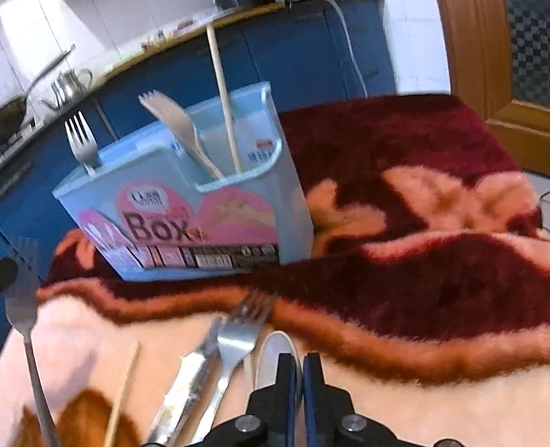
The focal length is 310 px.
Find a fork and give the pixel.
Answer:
[23, 296]

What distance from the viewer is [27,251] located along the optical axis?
16.2 centimetres

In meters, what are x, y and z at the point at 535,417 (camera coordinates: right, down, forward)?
(0.115, 0.078, 0.080)

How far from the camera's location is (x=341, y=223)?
24.0 centimetres

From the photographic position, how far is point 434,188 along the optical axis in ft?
0.720

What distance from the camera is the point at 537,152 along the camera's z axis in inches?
36.89

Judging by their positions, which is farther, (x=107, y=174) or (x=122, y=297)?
(x=122, y=297)

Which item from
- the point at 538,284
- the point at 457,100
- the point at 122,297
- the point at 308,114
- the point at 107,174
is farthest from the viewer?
the point at 308,114

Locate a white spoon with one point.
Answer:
[273,352]

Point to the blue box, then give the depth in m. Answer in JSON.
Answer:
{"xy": [191, 214], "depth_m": 0.195}

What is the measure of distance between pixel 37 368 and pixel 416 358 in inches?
12.89

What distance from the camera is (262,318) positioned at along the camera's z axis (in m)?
0.175

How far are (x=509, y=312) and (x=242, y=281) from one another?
0.552ft

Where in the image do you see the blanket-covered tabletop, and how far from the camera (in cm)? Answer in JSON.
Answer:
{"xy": [472, 388], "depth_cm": 10.5}

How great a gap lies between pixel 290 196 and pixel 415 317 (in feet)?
0.358

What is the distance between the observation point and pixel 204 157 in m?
0.217

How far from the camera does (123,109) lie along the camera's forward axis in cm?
69.7

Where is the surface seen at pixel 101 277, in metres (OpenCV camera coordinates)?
(-0.193, 0.052, 0.305)

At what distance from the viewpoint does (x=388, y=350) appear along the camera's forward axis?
13.6 cm

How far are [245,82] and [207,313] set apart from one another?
2.819 ft

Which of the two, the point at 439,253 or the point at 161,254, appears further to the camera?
the point at 161,254
